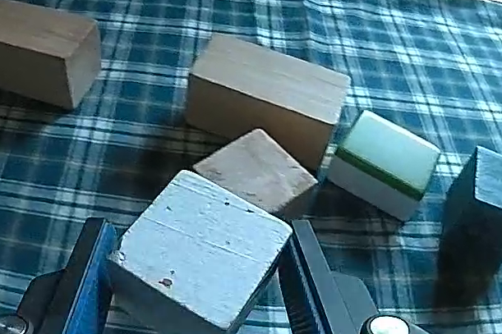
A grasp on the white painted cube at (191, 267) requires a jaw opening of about 3 cm.
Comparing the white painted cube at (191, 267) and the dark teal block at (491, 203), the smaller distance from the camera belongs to the white painted cube.
